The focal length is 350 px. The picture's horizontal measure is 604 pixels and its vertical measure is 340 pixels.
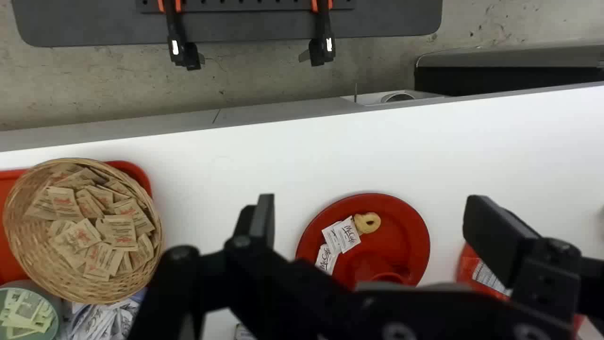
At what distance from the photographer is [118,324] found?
546 millimetres

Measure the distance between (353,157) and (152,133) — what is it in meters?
0.343

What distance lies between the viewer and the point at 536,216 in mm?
700

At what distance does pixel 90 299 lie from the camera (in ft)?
1.740

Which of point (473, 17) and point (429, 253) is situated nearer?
point (429, 253)

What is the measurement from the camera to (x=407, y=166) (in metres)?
0.637

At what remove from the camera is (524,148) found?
65.9cm

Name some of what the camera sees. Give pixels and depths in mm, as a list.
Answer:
- packet (478, 275): 716 mm

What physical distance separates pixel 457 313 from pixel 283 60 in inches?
57.18

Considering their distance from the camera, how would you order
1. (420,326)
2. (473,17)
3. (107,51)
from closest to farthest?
(420,326) → (107,51) → (473,17)

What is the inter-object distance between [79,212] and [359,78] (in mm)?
1240

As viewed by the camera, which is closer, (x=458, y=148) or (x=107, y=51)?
(x=458, y=148)

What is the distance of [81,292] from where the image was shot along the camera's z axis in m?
0.535

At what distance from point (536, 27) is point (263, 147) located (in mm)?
1631

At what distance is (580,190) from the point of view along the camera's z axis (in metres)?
0.702

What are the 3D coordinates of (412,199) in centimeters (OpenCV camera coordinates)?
(20.8, 5.3, 65.6)

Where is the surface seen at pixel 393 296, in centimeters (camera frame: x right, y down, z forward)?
(2.5, 3.4, 9.5)

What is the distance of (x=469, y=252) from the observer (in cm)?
70.5
